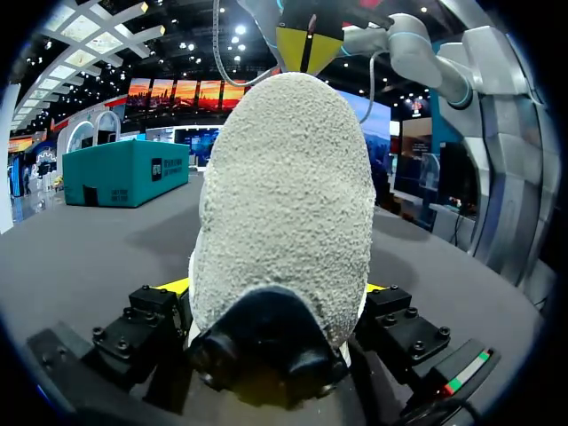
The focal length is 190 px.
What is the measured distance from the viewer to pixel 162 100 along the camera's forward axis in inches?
173.30

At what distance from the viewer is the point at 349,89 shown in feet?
14.504

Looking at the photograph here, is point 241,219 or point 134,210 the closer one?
point 241,219

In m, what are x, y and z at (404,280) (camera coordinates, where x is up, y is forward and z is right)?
(-0.072, 0.155, 0.135)

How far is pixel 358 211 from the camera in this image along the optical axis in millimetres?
62

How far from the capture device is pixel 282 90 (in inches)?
2.45

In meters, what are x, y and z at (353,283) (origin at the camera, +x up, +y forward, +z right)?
(-0.026, 0.061, 0.028)

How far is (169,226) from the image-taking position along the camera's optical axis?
0.812 ft

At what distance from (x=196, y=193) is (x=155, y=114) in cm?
618.6

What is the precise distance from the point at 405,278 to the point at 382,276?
3.0 centimetres

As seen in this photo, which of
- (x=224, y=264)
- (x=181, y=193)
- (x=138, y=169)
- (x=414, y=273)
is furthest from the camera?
(x=181, y=193)

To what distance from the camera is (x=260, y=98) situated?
6.3 centimetres

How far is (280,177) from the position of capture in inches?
2.41

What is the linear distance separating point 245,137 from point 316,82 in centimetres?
3.9

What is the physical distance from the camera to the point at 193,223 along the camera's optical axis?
0.273m

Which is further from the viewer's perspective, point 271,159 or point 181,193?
point 181,193

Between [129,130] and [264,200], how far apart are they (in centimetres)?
702.1

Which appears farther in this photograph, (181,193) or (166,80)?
(166,80)

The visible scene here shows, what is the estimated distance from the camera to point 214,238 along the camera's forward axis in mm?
61

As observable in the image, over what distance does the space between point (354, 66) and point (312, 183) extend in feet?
19.487

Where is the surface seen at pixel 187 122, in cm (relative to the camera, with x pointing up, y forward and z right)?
(273.7, 488.9, -274.3)

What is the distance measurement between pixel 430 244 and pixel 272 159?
332 mm

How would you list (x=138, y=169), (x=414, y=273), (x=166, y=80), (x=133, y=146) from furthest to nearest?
1. (x=166, y=80)
2. (x=138, y=169)
3. (x=133, y=146)
4. (x=414, y=273)
